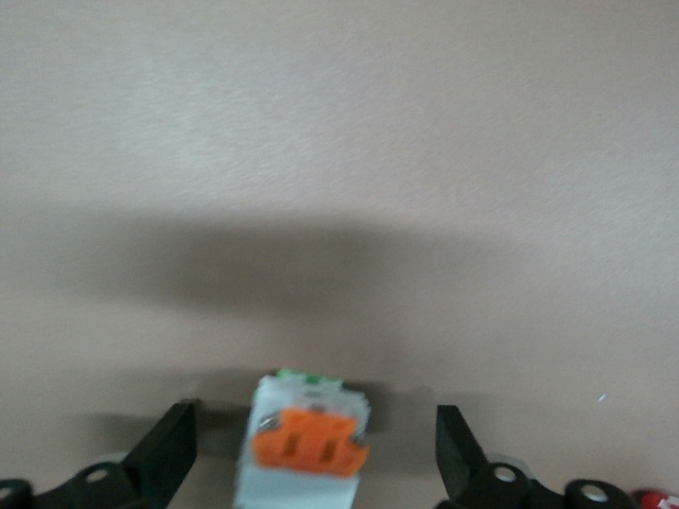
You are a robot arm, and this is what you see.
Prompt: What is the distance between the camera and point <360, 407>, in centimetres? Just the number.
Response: 15

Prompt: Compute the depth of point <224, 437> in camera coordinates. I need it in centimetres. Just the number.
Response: 15

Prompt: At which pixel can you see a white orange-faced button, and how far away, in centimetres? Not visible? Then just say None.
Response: <306, 452>, 13cm

